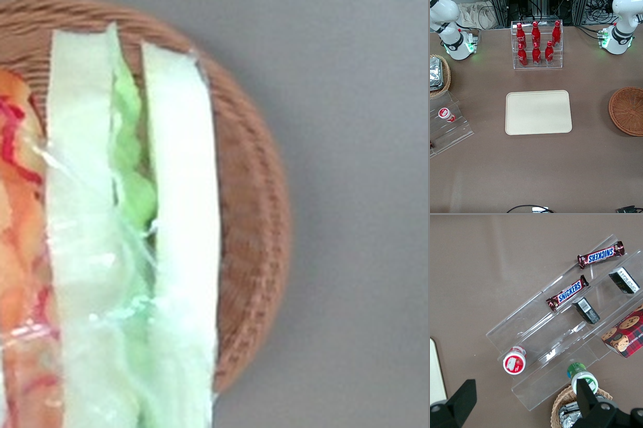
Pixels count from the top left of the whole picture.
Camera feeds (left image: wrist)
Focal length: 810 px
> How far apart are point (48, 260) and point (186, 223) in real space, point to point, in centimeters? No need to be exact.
2 centimeters
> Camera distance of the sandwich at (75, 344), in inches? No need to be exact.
4 inches
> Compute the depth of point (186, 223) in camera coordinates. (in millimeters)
115 millimeters
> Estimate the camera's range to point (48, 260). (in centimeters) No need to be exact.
11 centimeters
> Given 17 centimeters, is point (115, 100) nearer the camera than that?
Yes
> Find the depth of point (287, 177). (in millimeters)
549 millimeters
